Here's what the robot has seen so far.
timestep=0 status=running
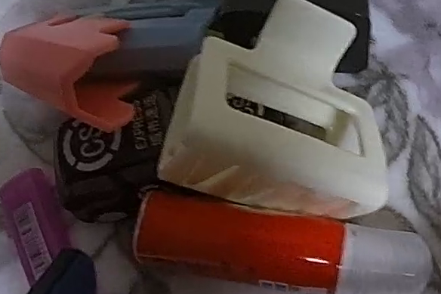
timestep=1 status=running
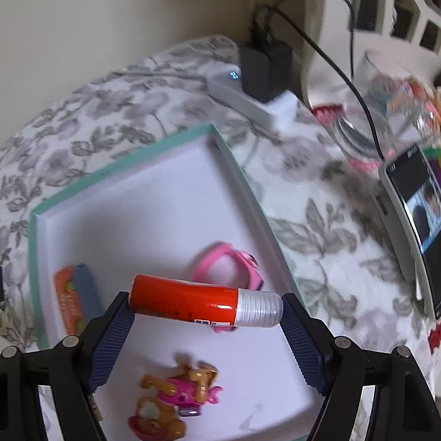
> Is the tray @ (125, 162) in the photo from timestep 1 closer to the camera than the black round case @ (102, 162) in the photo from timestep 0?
No.
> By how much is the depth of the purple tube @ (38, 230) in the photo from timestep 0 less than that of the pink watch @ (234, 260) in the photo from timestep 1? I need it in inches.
2.3 inches.
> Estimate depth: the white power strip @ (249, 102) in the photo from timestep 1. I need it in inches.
8.8 inches.
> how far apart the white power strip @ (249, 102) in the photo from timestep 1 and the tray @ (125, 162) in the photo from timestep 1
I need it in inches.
5.8 inches.
